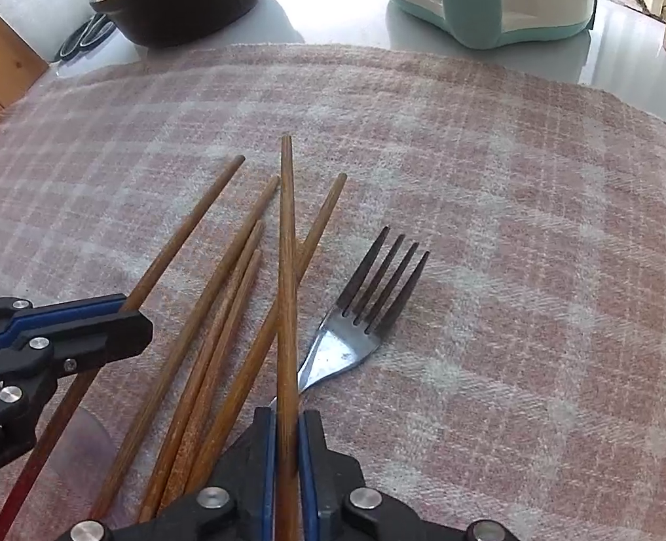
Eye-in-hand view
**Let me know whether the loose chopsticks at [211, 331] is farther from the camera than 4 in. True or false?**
true

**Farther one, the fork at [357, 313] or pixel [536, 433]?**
the fork at [357, 313]

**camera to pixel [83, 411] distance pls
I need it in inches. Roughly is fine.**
6 in

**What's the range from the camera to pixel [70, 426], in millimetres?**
153 mm

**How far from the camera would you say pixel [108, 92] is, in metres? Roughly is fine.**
0.29 m

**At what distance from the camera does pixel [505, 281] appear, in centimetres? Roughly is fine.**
15 cm

